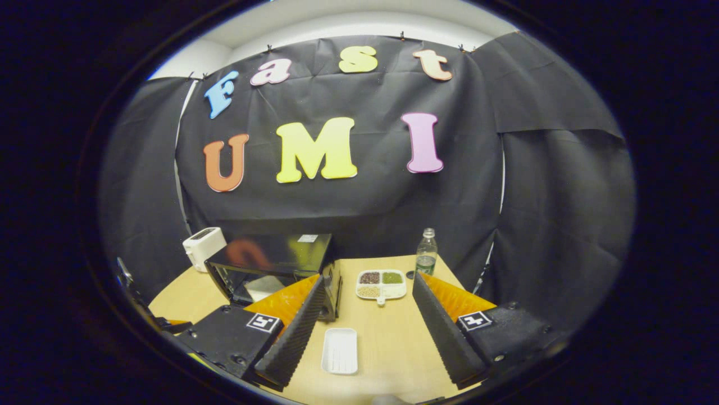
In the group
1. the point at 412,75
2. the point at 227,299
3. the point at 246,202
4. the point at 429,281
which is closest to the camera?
the point at 429,281

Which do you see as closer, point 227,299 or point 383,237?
point 227,299

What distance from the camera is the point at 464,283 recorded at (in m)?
0.81

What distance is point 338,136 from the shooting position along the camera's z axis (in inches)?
26.24

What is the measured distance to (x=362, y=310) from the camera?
1.375 ft

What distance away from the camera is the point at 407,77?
1.897 ft

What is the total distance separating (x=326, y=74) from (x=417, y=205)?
2.553 feet

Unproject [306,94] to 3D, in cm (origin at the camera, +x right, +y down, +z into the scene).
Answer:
(-24.2, -55.6, 62.1)

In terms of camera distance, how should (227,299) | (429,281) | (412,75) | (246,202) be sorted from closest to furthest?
1. (429,281)
2. (227,299)
3. (412,75)
4. (246,202)

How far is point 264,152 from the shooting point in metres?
0.68

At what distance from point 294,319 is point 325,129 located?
72.9 centimetres

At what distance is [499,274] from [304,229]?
0.99m

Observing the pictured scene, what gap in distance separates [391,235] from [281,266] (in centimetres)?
49.6

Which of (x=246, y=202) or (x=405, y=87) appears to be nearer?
(x=405, y=87)

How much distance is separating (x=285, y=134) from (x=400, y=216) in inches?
24.55

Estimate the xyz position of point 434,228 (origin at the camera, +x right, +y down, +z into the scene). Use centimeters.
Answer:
(31.0, 10.5, 73.0)

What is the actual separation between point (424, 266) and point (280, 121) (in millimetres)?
829

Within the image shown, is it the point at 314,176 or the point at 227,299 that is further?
the point at 314,176

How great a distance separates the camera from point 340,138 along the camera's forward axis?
26.30 inches

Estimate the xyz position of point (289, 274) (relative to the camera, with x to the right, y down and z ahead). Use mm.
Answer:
(-149, 159, 326)

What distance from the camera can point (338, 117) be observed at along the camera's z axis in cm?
64.9

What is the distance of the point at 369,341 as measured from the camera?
0.31 m

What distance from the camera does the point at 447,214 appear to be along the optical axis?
713 mm
